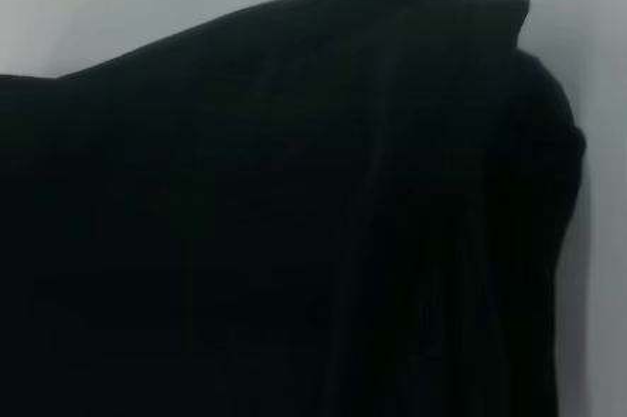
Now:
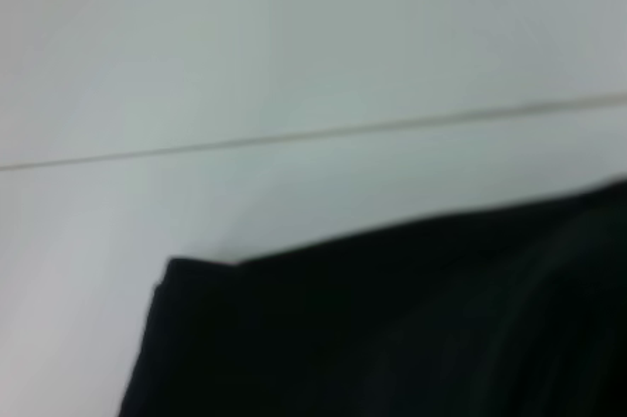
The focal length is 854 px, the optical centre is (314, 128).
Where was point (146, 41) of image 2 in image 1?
out of view
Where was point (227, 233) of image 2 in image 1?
[37, 57]
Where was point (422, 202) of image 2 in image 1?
out of view
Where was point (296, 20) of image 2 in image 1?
out of view
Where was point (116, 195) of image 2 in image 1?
out of view
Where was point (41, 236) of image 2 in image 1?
out of view
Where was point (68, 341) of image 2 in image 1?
out of view
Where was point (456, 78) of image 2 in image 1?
out of view
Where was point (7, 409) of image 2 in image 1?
out of view
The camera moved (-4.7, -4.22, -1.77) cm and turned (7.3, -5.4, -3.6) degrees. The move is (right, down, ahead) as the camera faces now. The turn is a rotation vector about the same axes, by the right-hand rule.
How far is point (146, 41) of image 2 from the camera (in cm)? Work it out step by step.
In image 1: out of view, so can't triangulate
Depth ~ 59.1 cm
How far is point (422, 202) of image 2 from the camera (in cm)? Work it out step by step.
In image 1: out of view, so can't triangulate
Depth ~ 38.1 cm
